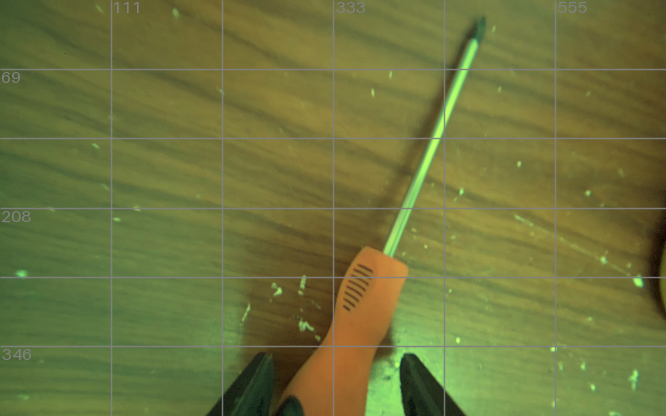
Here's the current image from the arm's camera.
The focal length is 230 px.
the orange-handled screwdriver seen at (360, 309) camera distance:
7.9 centimeters
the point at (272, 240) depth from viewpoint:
9.5 centimeters
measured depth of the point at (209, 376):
9.5 centimeters
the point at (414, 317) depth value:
10.6 centimeters
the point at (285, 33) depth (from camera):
9.0 centimeters
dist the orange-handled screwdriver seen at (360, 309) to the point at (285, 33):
10.1 centimeters
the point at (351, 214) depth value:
9.8 centimeters
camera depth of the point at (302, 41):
9.2 centimeters
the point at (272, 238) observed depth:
9.5 centimeters
